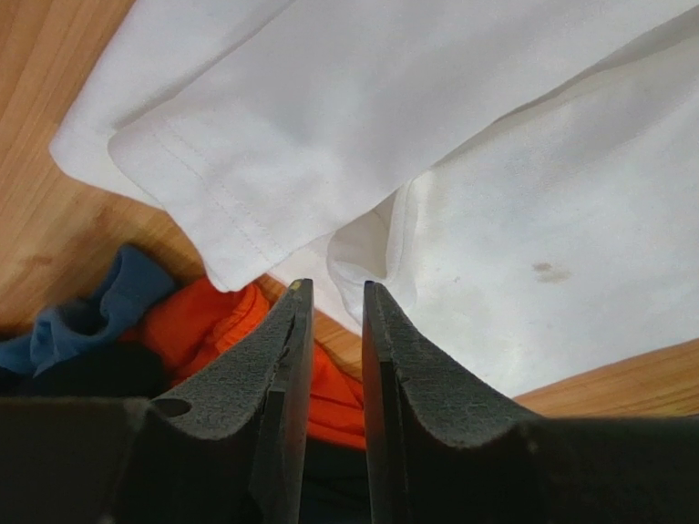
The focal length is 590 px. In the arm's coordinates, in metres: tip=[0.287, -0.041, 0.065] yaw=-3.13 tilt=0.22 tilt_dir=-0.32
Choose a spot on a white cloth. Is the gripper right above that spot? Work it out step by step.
White cloth: at (598, 91)
Going straight down, the gripper lands at: (367, 191)
Offset right in the picture ≈ 0.056 m
Offset up in the picture ≈ 0.035 m
Picture right, in the arm's axes = (cos(yaw), sin(yaw)) = (cos(-3.13), sin(-3.13)) = (-1.000, -0.012)
Picture up, in the arm's axes = (-sin(yaw), cos(yaw)) = (0.012, -1.000)
Move = offset right × picture right + offset up × picture up = 0.056 × (-1.000, -0.012) + 0.035 × (0.012, -1.000) = (-0.056, -0.036) m
Goal = tip + move = (0.287, -0.041) + (-0.056, -0.036) = (0.231, -0.077) m
Length of the move = √((-0.056)² + (-0.036)²) = 0.067 m
Lined up (within 0.02 m)? 0.067 ≥ 0.02, so no
